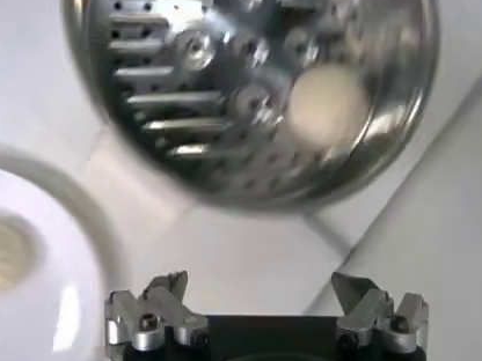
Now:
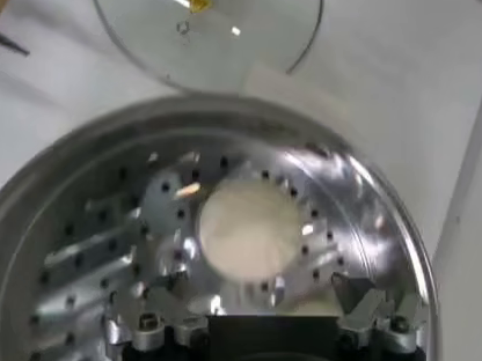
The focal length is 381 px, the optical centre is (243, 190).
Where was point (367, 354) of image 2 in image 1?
on the gripper
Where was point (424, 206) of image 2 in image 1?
[429, 102]
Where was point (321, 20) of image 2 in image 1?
out of view
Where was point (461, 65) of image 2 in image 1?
out of view
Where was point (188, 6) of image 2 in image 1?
out of view
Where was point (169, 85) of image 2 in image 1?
out of view
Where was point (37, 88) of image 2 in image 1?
out of view
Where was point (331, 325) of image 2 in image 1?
on the gripper
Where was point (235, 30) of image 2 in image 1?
out of view
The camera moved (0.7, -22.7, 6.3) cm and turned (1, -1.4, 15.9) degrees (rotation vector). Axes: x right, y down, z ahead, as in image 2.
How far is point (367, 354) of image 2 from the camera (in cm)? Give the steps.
In image 1: it moves with the camera, so can't triangulate
Depth by eye ≈ 14.6 cm
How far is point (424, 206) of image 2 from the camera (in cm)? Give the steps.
In image 1: (429, 102)
Lens distortion: small
With the camera's turn undone = (429, 102) rotated by (-1, 1.4, -15.9) degrees = (409, 59)
Disparity in y = 59 - 206 = -147 px
Pixels from centre = 59 - 190 = -131 px
Depth = (focal length * move down - pixels from centre * move ahead) / disparity = (381 * (-22.7) - (-131) * 6.3) / (-147) = (-8648.7 - (-825.3)) / (-147) = -7823.4 / (-147) = 53.2 cm
